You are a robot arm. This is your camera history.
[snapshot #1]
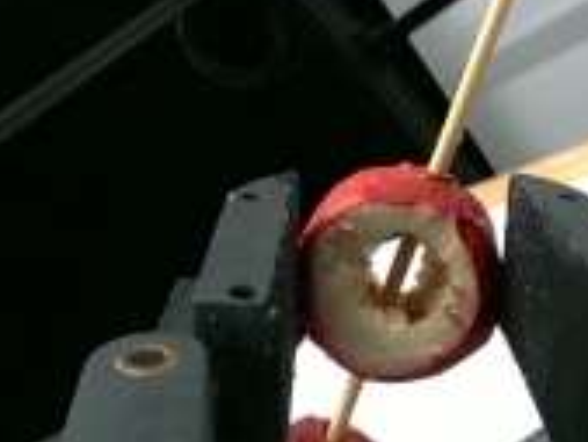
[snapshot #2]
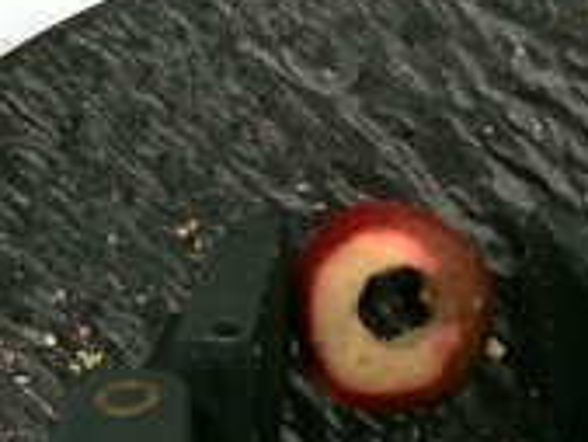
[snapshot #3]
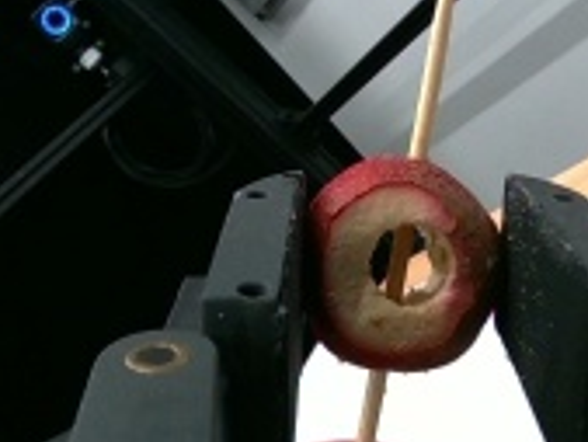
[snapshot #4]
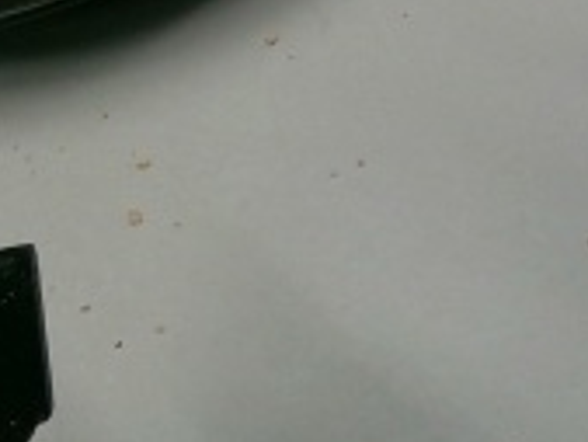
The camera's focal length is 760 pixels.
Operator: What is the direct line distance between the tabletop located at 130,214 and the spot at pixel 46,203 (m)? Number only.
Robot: 0.02
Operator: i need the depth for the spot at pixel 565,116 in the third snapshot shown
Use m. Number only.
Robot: 1.67
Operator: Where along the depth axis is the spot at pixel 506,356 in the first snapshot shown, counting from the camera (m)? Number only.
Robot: 0.37
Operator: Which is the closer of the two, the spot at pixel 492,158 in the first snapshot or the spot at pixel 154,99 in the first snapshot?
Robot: spot at pixel 154,99 in the first snapshot
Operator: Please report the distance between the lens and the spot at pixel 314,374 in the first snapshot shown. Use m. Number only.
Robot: 0.55
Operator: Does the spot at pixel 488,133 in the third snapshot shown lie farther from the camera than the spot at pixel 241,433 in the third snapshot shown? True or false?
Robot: true
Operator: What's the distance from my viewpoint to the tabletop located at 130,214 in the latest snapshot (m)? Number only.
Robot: 0.15
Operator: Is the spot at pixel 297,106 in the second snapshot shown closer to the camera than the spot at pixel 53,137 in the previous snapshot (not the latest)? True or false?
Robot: true
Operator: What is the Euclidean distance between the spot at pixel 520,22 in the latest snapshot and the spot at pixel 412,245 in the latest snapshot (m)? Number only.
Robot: 0.06
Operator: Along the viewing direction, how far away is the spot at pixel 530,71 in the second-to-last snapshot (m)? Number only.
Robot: 1.65
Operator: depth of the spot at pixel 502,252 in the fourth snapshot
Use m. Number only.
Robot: 0.12
